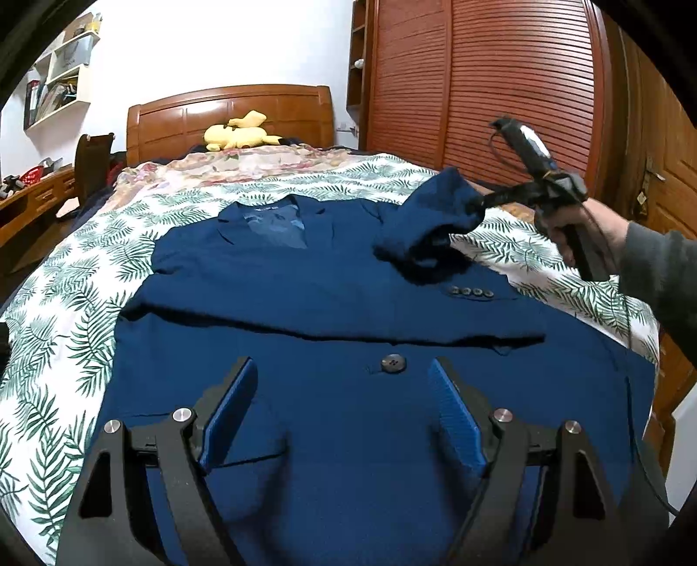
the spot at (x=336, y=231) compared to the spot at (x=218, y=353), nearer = the spot at (x=218, y=353)
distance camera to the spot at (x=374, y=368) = 19.1 centimetres
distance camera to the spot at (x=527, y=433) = 6.0 centimetres
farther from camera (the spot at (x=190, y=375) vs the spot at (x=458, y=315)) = the spot at (x=458, y=315)
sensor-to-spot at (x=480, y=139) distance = 78.3 centimetres
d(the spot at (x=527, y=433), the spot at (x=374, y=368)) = 13.5 centimetres
